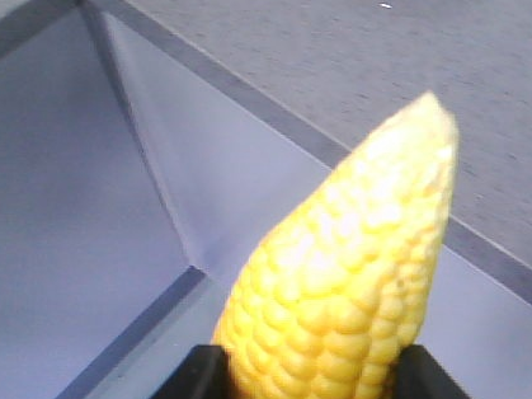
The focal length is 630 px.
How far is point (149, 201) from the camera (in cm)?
94.5
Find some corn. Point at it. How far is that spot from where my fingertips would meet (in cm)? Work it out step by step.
Where the fingertips would meet: at (310, 392), depth: about 12.0 cm
Corn: at (326, 304), depth: about 10.9 cm
Forward = object depth - fingertip depth = 10.9 - 12.0 = -1.1 cm
Right of the fingertips: about 0.3 cm
Down from the fingertips: about -1.8 cm
Total distance = sqrt(forward^2 + right^2 + down^2) = sqrt((-1.1)^2 + 0.3^2 + (-1.8)^2) = 2.1 cm
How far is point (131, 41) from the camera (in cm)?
64.4
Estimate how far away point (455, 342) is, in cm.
63.5
